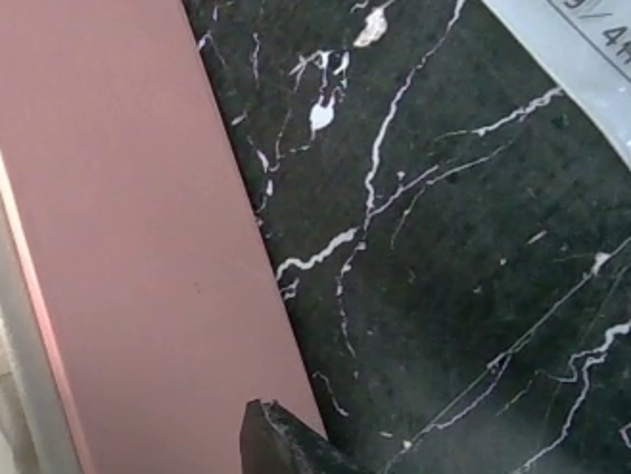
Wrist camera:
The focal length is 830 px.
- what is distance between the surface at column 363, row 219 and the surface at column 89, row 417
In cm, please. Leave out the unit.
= 8.4
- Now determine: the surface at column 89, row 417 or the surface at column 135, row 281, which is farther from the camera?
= surface at column 135, row 281
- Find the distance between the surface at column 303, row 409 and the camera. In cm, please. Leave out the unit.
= 20.5
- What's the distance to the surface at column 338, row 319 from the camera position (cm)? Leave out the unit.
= 20.7
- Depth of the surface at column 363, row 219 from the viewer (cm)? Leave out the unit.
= 20.2
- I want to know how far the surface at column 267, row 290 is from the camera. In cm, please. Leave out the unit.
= 20.8
